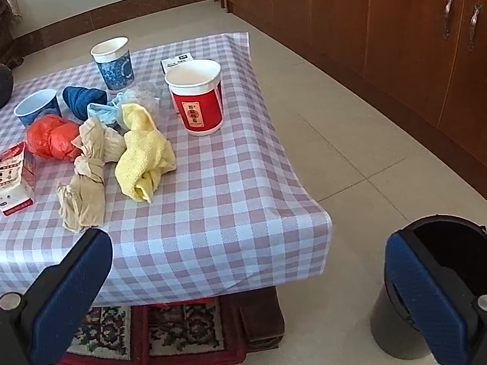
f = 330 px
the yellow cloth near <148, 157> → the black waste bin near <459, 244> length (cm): 57.2
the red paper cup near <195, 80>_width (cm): 5.9
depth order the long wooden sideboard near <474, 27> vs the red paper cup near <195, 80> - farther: long wooden sideboard
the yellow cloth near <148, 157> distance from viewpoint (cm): 31.9
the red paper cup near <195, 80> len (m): 0.095
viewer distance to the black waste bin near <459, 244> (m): 0.511
